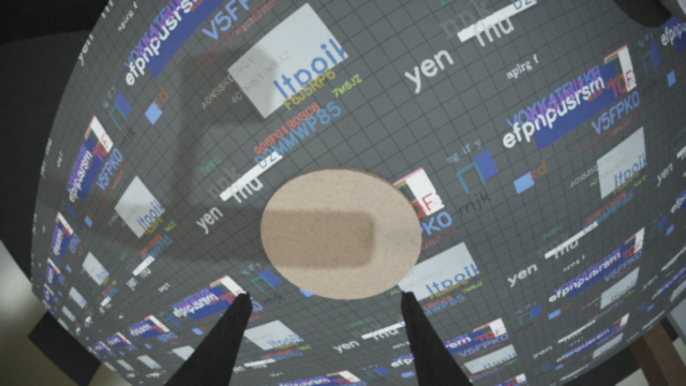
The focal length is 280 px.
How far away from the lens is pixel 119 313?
273 mm

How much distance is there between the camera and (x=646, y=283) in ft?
0.585

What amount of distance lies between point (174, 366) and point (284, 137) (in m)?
0.412

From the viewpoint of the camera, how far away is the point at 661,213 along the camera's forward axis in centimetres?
13.9

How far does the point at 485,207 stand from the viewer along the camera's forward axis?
0.506 feet

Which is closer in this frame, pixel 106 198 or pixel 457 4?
pixel 457 4

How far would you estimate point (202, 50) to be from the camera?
126 millimetres

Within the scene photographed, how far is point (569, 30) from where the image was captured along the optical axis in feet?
0.328

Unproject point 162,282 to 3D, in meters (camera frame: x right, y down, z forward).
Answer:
(-0.169, 0.084, 0.219)

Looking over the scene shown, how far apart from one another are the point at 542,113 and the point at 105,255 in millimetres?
384

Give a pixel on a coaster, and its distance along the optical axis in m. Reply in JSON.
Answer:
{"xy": [341, 233], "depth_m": 0.166}

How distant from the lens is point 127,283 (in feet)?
0.763

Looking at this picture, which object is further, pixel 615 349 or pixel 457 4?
pixel 615 349

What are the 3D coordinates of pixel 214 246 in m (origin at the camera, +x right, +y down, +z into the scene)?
(-0.092, 0.038, 0.187)

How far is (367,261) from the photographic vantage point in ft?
0.573

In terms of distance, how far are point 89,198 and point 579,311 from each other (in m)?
0.480

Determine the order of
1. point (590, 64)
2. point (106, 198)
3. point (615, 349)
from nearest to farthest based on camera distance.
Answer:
point (590, 64)
point (106, 198)
point (615, 349)

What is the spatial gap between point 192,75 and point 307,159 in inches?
3.20
